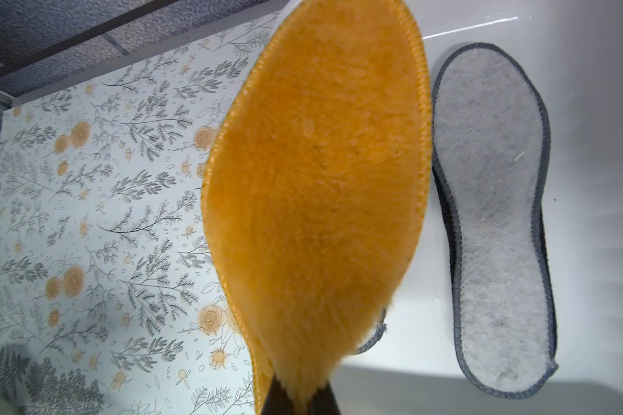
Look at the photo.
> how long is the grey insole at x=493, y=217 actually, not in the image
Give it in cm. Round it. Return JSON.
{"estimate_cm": 26}
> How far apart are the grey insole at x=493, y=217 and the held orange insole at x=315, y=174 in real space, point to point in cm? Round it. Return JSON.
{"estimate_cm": 18}
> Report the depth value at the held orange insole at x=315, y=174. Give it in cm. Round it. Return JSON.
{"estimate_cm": 8}
